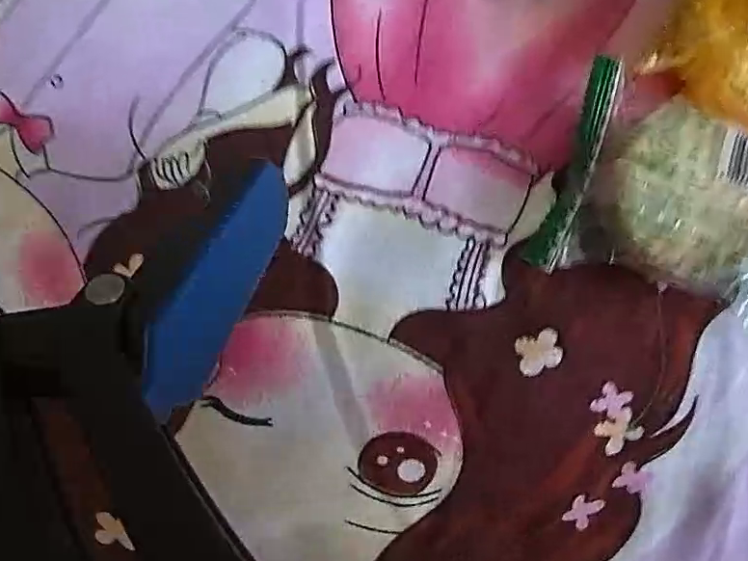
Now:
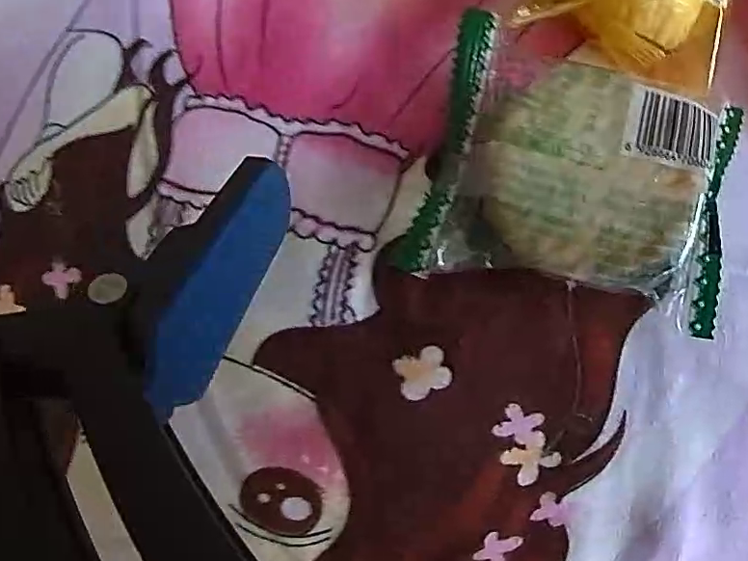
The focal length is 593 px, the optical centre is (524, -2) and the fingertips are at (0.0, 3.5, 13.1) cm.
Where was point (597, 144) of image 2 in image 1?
[698, 170]
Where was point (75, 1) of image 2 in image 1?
[237, 4]
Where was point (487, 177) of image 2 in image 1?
[615, 188]
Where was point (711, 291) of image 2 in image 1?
out of view
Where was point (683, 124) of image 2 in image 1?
out of view
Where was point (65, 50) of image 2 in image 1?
[225, 47]
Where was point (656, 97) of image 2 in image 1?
[743, 139]
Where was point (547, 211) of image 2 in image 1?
[659, 220]
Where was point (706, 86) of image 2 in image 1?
out of view
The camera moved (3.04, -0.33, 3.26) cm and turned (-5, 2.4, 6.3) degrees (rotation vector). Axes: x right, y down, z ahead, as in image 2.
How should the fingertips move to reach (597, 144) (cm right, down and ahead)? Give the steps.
Same point in image 1: (698, 170)
Lens distortion: too large to triangulate
Depth by eye ≈ 12.9 cm
Right of the camera = (x − centre x) × depth ÷ focal length = (597 − 524) × 12.9 ÷ 593 = 1.6 cm
Down from the camera = (y − centre y) × depth ÷ focal length = (144 − (-2)) × 12.9 ÷ 593 = 3.2 cm
Offset = (right, down, depth) − fingertips = (1.6, 3.2, 12.9) − (0.0, 3.5, 13.1) = (1.6, -0.3, -0.2) cm
Would the fingertips close on that exact spot? yes
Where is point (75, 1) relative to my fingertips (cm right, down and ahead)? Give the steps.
Same point in image 1: (237, 4)
Lens distortion: too large to triangulate
Depth by eye ≈ 13.4 cm
Right of the camera ≈ -12.9 cm
Down from the camera ≈ 0.1 cm
Offset = (right, down, depth) − fingertips = (-12.9, 0.1, 13.4) − (0.0, 3.5, 13.1) = (-12.9, -3.4, 0.3) cm
Would the fingertips close on that exact spot? no
